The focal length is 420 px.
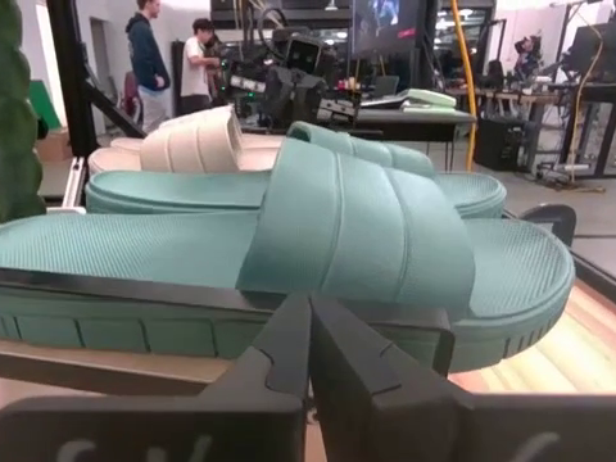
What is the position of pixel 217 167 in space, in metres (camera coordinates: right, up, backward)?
(-0.069, 0.048, -0.310)

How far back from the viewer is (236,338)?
5.41 inches

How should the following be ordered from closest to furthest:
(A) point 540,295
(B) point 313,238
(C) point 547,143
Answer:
(B) point 313,238
(A) point 540,295
(C) point 547,143

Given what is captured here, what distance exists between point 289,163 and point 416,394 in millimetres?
111

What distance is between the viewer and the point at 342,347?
0.075 m

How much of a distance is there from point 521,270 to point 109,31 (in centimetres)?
604.8

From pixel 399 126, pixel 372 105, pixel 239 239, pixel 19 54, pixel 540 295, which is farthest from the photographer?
pixel 372 105

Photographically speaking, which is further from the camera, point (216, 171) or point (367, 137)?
point (367, 137)

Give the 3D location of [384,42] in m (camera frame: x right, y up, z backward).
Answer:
(0.200, 0.499, -1.121)

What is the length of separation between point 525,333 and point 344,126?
476 mm

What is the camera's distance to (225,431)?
34mm

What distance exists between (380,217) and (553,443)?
0.361ft

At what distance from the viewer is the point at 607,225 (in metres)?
3.386

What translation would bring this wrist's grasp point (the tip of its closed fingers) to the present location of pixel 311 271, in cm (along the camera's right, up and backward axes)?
(0.0, 0.7, -2.2)

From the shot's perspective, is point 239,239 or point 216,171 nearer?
point 239,239

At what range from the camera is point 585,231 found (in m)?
3.269

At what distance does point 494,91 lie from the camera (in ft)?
16.856

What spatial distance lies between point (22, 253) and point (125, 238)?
1.61 inches

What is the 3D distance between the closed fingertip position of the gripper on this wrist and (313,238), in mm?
29

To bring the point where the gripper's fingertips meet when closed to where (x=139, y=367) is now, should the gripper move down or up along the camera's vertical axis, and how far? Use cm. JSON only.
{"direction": "down", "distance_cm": 2.8}

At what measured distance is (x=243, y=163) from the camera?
0.339 meters

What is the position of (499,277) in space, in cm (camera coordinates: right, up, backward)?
(7.5, -1.8, -16.9)

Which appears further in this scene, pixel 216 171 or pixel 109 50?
pixel 109 50

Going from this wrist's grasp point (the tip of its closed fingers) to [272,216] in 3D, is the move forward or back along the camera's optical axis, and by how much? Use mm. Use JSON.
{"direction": "forward", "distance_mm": 23}

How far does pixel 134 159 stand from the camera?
0.335 m

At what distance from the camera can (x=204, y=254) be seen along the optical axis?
16.8cm

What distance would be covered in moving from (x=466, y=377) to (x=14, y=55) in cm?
41.5
